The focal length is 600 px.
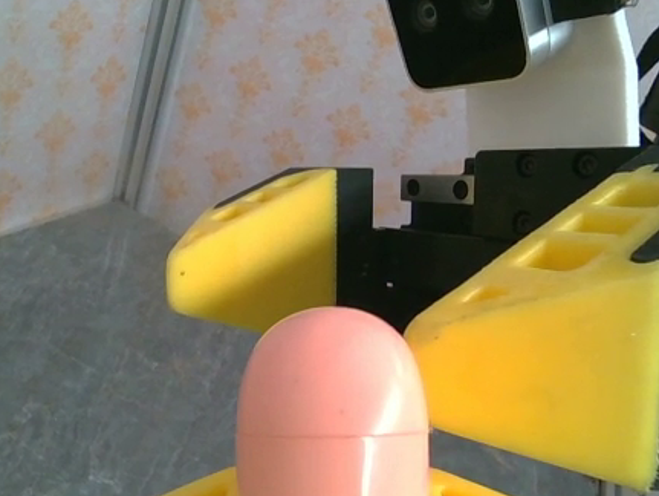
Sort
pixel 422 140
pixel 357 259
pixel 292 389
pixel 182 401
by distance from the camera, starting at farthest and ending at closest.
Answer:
1. pixel 422 140
2. pixel 182 401
3. pixel 357 259
4. pixel 292 389

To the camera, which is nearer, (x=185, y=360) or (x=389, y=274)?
(x=389, y=274)

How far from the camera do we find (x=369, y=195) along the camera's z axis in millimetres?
192

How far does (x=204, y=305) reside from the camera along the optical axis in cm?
15.7

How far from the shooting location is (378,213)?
2.426 ft

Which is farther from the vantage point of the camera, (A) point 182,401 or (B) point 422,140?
(B) point 422,140

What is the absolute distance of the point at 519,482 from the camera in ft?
2.029

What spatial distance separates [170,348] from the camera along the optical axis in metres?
0.608

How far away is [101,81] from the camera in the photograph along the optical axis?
28.97 inches

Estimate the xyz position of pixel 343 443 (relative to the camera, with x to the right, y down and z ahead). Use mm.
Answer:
(1, 19, 56)

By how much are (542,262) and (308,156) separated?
0.669 meters

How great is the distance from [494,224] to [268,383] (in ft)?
0.386

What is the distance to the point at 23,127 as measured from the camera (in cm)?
66.3

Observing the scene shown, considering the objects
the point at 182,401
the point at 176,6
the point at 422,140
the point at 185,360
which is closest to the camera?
the point at 182,401

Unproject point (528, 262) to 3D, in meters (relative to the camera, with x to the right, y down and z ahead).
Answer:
(0.032, 0.002, 0.097)

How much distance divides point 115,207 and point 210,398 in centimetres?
35.5

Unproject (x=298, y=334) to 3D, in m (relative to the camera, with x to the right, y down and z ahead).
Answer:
(-0.003, 0.009, 0.064)

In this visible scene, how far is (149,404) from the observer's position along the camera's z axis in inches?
20.98

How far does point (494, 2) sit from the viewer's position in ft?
0.485

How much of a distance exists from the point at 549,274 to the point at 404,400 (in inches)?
1.52

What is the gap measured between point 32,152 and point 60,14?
15.7 cm

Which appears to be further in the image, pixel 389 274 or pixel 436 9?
pixel 389 274

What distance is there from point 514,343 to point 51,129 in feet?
2.371
